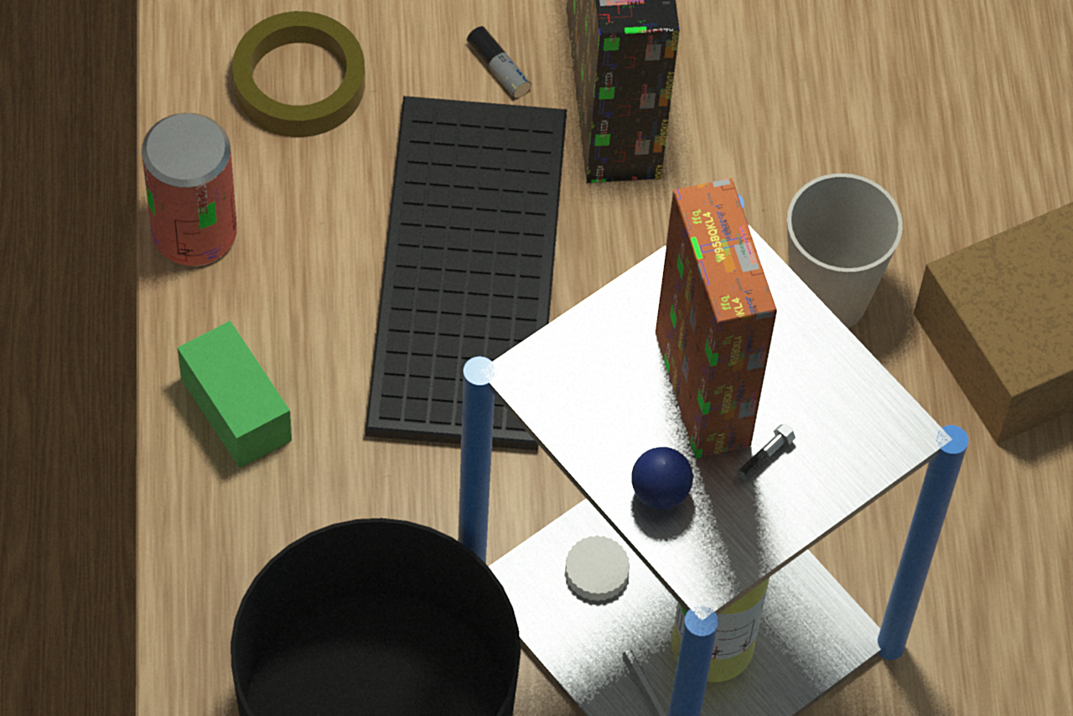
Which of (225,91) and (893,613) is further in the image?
(225,91)

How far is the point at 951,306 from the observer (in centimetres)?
254.7

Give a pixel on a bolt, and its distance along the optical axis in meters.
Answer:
[768, 449], 2.187 meters

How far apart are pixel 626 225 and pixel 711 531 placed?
535 mm

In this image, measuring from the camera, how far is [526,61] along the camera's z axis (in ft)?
8.952

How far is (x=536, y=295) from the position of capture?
2602 millimetres

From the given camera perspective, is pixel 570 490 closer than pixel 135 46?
Yes

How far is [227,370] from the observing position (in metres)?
2.526

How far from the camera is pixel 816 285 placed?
254.6 cm

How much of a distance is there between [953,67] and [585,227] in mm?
336

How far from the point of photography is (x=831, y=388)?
7.289 feet

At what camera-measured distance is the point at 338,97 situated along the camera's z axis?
2.676 m

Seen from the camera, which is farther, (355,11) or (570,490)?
(355,11)

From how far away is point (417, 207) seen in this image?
263.7 cm

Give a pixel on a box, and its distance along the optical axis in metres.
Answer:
(623,84), 2.556 metres

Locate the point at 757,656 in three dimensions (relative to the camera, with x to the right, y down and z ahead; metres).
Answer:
(0.160, 0.216, 2.468)

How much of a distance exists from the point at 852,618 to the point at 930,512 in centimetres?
23.0

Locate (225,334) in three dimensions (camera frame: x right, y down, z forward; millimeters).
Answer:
(-232, -17, 2541)
